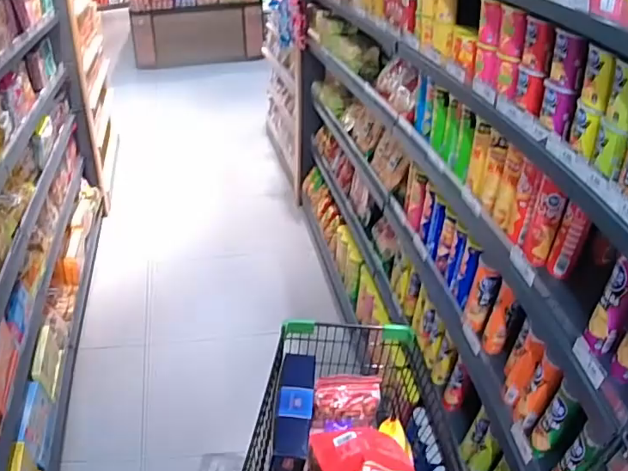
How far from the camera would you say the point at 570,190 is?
950 mm

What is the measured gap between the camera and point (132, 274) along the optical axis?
2.502 m

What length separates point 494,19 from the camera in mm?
1096

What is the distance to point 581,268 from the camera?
44.02 inches

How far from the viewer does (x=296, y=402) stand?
1150 mm

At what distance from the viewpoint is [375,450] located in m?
1.046

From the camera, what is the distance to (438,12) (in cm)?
132.2

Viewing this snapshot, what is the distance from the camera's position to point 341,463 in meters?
1.035

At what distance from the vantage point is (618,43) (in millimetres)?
691
